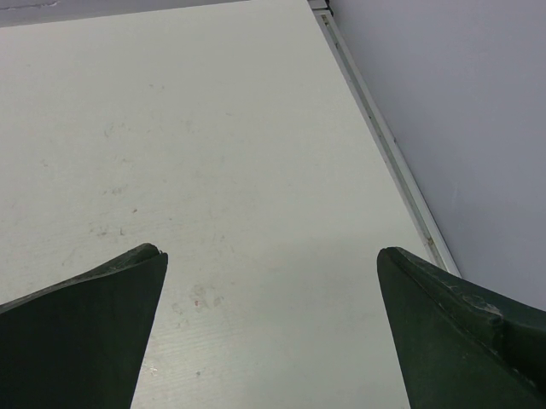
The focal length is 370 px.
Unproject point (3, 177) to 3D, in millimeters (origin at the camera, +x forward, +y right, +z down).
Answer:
(435, -317, -32)

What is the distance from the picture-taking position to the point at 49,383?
0.073 meters

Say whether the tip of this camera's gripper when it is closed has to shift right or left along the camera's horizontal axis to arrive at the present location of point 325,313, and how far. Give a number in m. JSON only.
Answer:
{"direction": "right", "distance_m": 0.055}

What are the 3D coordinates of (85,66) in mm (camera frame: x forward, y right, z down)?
(527, -267, -198)

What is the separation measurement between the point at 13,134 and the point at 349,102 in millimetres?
441

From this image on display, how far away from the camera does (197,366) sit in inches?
13.76

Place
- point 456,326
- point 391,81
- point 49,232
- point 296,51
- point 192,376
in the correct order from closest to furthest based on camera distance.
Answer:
point 456,326 → point 192,376 → point 49,232 → point 391,81 → point 296,51

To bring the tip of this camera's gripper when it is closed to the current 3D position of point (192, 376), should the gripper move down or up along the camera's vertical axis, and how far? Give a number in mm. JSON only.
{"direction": "down", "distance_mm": 143}

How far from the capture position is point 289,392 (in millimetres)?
343

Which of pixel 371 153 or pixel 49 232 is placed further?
pixel 371 153

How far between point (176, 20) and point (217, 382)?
526 millimetres

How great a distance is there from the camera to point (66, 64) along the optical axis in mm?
527

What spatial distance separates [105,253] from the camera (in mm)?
398

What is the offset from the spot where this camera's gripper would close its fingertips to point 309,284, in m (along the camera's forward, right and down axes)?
(0.244, 0.040, 0.067)

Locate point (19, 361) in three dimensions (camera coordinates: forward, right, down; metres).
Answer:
(0.064, -0.044, 0.027)

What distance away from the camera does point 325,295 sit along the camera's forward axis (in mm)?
388

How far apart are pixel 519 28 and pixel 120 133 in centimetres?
44.1

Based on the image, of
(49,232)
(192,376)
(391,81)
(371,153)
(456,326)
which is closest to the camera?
(456,326)

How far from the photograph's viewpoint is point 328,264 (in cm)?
40.4

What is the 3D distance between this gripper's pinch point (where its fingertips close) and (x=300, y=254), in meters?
0.263

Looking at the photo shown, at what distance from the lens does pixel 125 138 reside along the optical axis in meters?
0.470

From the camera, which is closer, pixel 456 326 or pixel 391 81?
pixel 456 326

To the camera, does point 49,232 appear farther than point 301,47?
No

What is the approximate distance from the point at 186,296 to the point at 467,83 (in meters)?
0.365

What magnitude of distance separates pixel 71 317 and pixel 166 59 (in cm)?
53.1

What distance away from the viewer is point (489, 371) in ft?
0.234

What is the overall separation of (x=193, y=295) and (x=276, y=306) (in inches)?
3.41
